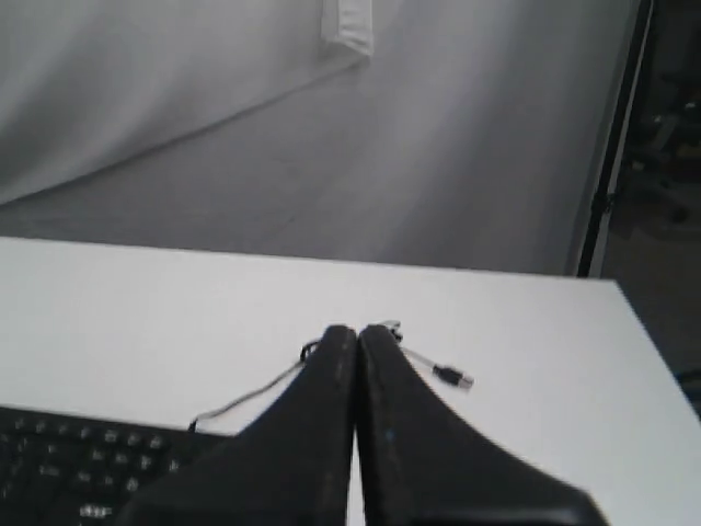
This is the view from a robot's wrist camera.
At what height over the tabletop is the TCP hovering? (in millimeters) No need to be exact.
The tips are 287 mm up.

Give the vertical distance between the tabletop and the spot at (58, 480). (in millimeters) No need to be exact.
It's 21 mm up.

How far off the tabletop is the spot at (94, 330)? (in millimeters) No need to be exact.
Its height is 0 mm.

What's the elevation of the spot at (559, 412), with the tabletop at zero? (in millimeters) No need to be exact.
Its height is 0 mm.

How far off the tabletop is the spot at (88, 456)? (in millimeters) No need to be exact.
It's 23 mm up.

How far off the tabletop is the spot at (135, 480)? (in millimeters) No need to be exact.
It's 23 mm up.

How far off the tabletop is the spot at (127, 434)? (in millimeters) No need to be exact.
It's 23 mm up.

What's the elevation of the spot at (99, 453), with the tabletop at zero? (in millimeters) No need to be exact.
Its height is 22 mm.

